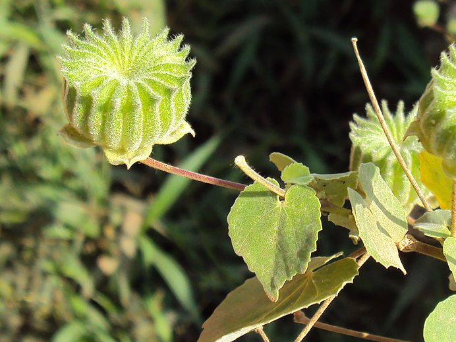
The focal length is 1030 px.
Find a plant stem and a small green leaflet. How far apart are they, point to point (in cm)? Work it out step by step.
Plant stem: pixel (387, 128), depth ≈ 13.4 cm
Small green leaflet: pixel (263, 309), depth ≈ 14.3 cm
Gap in the image plane ≈ 2.9 cm
Depth gap = 14.3 − 13.4 = 0.9 cm
Total distance = √(gap in the image plane² + depth gap²) = √(2.9² + 0.9²) = 3.0 cm
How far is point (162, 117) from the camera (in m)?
0.13
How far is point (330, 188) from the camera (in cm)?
14.4
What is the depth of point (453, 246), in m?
0.14
